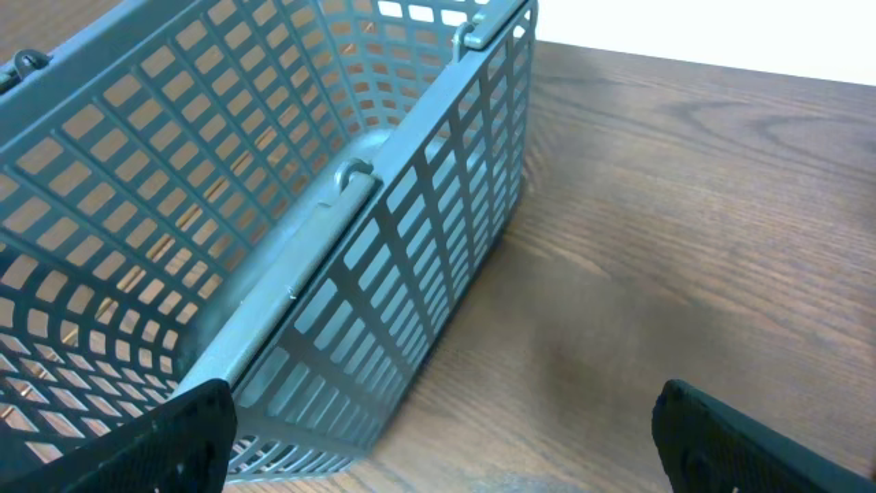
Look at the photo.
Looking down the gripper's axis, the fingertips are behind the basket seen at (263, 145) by 382 millimetres.
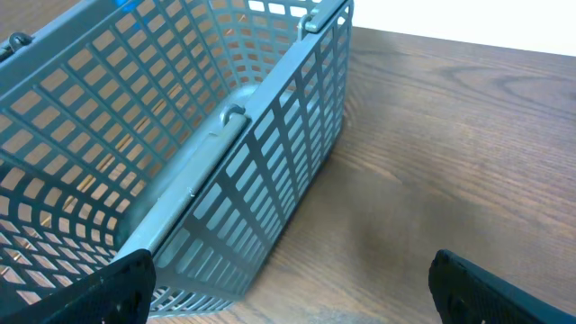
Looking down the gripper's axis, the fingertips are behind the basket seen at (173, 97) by 381 millimetres.
